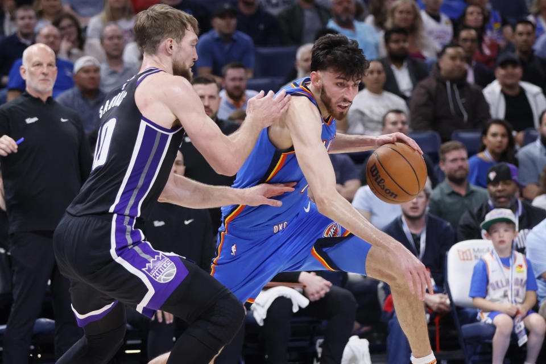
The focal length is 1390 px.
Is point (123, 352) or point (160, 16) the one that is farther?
point (123, 352)

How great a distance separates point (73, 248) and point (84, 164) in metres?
5.35

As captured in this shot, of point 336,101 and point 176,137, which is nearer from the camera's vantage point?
point 176,137

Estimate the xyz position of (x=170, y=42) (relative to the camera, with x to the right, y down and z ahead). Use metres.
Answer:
(-0.53, -0.73, 7.29)

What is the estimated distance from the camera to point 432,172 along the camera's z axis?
16328 mm

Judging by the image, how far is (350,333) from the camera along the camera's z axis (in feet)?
39.0

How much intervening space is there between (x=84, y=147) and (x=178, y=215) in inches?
40.8

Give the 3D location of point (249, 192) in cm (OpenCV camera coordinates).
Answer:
(-14, 6, 829)

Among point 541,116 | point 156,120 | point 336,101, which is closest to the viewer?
point 156,120

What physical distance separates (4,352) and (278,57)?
11.4 m

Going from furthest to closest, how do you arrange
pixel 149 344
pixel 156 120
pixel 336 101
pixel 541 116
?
pixel 541 116
pixel 149 344
pixel 336 101
pixel 156 120

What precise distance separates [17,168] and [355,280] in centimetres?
393

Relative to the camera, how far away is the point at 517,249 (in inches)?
549

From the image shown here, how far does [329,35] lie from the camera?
8.53m

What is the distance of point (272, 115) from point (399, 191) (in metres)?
1.37

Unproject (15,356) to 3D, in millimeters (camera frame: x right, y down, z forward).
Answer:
(-2007, 1364, 10867)

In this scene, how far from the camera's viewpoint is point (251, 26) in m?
22.3

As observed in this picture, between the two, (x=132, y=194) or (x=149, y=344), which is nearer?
(x=132, y=194)

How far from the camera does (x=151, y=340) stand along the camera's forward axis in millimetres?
11555

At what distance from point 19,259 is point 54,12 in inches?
389

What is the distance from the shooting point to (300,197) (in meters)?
9.11

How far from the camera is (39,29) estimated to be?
19.7m

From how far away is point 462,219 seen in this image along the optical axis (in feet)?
46.4
